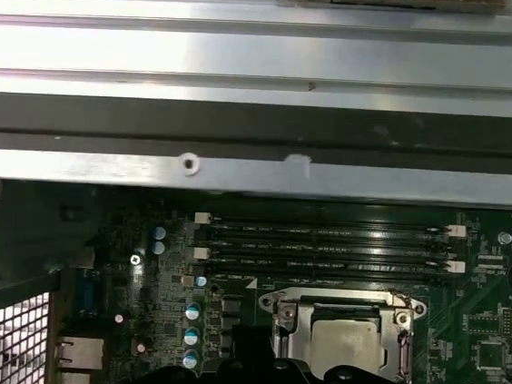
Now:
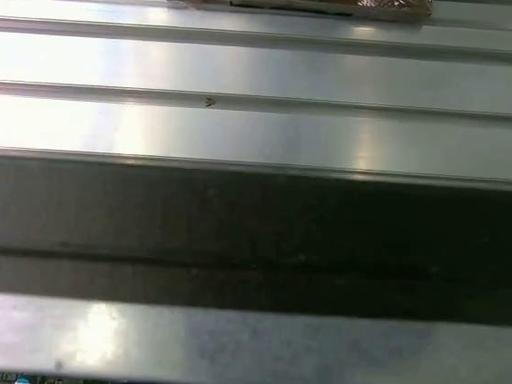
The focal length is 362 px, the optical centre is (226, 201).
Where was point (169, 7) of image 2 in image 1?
[276, 5]
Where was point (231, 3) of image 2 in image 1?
[331, 1]
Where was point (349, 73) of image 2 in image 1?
[432, 59]
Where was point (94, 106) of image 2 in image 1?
[217, 92]
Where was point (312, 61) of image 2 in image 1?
[400, 50]
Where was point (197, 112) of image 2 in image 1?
[302, 94]
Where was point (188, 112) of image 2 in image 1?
[296, 95]
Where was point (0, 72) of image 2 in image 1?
[138, 64]
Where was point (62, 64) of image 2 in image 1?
[189, 56]
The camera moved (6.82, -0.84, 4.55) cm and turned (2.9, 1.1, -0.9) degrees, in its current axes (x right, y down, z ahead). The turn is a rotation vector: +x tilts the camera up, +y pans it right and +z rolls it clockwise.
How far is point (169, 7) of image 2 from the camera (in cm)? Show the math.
Same point in image 1: (276, 5)
Lens distortion: small
With the camera's turn undone = (276, 5) rotated by (-2.9, -1.1, 0.9) degrees = (271, 29)
Disparity in x = 271 - 169 = 102 px
Pixels from centre = 271 - 226 = 45 px
Depth = (focal length * move right - pixels from centre * move ahead) / disparity = (362 * 6.82 - 45 * 4.55) / 102 = (2468.84 - 204.75) / 102 = 2264.09 / 102 = 22.2 cm
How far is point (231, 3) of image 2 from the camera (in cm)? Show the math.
Same point in image 1: (331, 1)
Lens distortion: small
With the camera's turn undone = (331, 1) rotated by (-2.9, -1.1, 0.9) degrees = (324, 27)
Disparity in x = 324 - 231 = 93 px
Pixels from centre = 324 - 226 = 98 px
Depth = (focal length * move right - pixels from centre * move ahead) / disparity = (362 * 6.82 - 98 * 4.55) / 93 = (2468.84 - 445.9) / 93 = 2022.94 / 93 = 21.8 cm
